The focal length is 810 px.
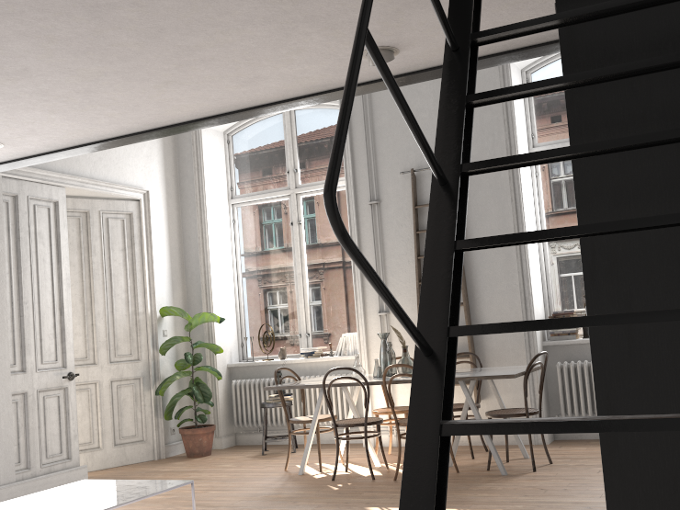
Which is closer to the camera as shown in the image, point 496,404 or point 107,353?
point 496,404

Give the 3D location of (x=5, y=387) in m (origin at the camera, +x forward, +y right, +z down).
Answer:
(7.05, -2.88, 1.14)

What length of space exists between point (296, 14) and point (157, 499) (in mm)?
4474

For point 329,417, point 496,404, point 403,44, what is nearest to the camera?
point 403,44

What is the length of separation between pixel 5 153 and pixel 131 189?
12.2ft

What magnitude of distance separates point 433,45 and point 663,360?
192cm

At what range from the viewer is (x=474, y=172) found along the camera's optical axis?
222 cm

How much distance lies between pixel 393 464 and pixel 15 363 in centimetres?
346

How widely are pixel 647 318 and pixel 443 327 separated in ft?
1.51

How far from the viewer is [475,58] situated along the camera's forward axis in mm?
2458

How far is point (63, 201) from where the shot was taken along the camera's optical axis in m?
7.96

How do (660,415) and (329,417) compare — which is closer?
(660,415)

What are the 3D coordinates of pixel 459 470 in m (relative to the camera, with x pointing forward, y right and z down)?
(6.64, 0.98, 1.76)

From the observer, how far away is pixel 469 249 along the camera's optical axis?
210 cm

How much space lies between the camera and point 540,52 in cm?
390

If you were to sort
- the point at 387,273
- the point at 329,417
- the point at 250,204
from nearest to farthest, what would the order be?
the point at 329,417 → the point at 387,273 → the point at 250,204

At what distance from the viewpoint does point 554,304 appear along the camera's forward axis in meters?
8.14

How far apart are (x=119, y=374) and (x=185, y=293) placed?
1341mm

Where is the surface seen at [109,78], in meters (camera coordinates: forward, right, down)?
(3.85, -1.08, -0.83)

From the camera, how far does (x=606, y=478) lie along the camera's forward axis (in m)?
2.44

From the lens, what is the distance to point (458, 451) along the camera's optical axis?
759cm

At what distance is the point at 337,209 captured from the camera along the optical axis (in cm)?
153

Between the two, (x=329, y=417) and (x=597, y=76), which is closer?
(x=597, y=76)
